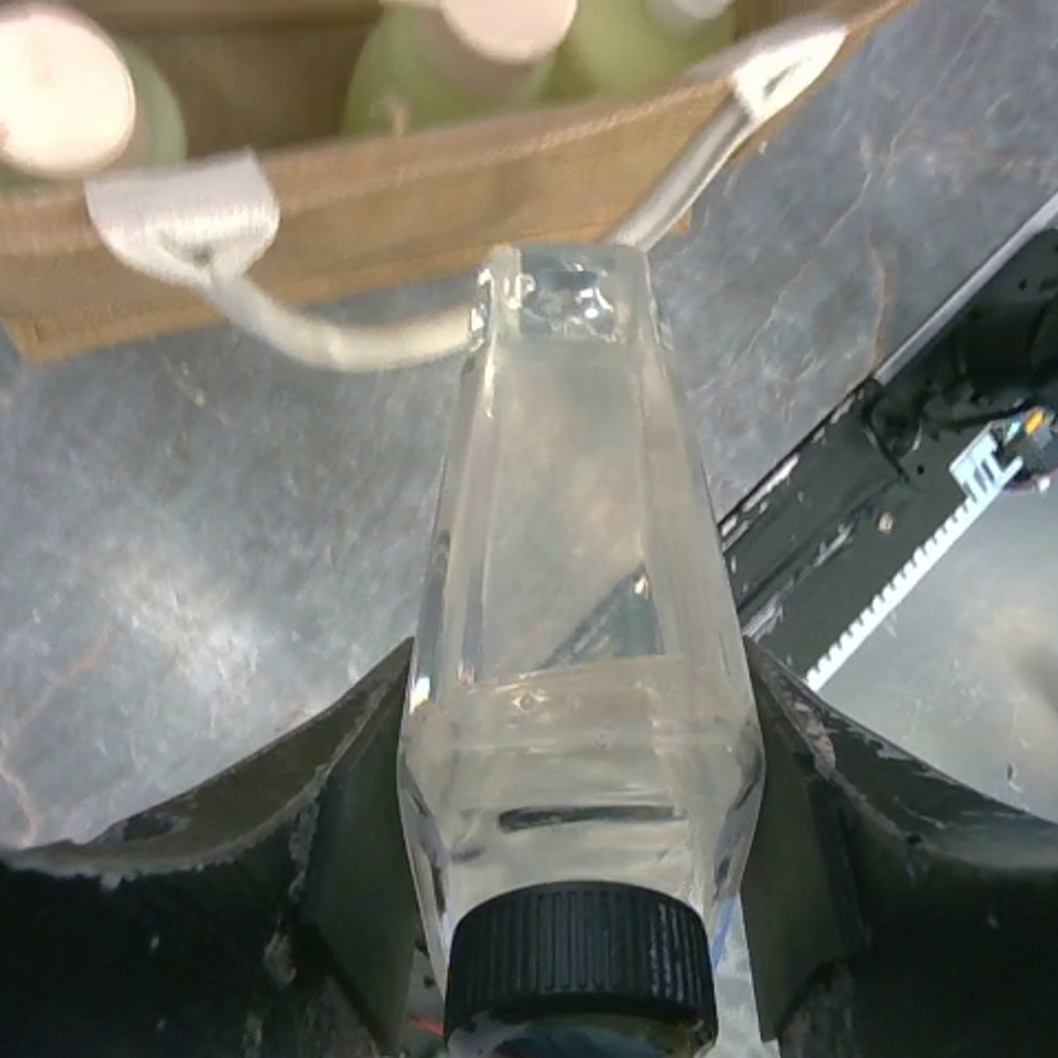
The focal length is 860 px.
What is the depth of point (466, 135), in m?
0.221
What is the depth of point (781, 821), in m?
0.093
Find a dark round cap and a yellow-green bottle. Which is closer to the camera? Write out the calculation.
Dark round cap: pixel (569, 948), depth ≈ 9.5 cm
Yellow-green bottle: pixel (441, 60), depth ≈ 29.0 cm
Depths: 9.5 < 29.0
Closer: dark round cap
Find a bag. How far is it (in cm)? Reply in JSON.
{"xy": [629, 175], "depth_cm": 28.4}
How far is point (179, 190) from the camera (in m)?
0.195
